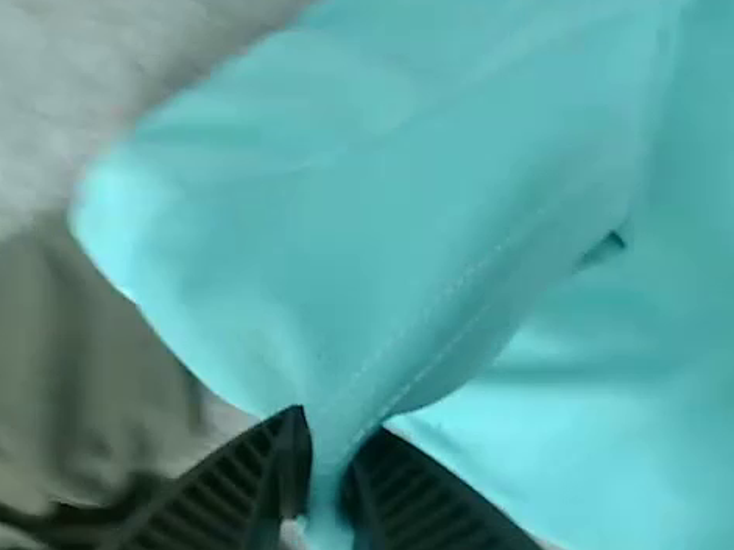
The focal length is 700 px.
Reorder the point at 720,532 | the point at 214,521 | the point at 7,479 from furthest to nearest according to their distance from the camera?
the point at 7,479 → the point at 720,532 → the point at 214,521

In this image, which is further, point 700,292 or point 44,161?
point 44,161

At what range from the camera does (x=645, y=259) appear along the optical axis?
0.213m

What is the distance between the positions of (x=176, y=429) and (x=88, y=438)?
32 mm

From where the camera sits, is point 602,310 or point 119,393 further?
point 119,393

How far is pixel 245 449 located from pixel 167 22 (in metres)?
0.176

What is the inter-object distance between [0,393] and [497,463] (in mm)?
177

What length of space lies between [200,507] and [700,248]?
172mm

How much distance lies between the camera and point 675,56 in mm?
206

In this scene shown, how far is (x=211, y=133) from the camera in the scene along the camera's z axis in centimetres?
22.2

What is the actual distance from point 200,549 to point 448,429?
0.138 m

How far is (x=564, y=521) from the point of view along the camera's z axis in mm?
216

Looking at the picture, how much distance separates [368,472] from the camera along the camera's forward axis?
0.112 m

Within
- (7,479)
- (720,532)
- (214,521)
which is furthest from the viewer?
(7,479)

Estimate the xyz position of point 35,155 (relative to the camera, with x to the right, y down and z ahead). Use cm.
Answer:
(-12.2, -4.4, 26.0)

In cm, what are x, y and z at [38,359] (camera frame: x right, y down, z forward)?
(-12.0, 3.1, 25.4)

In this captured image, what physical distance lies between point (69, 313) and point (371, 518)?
0.194m

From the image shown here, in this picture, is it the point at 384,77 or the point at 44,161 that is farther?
the point at 44,161

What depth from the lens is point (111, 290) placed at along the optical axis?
0.259 m

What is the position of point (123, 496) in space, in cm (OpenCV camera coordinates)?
(-8.9, 8.1, 25.5)

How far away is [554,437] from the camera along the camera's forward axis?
21.6 cm

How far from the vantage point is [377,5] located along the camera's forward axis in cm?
21.5

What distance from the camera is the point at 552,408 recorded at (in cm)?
21.5
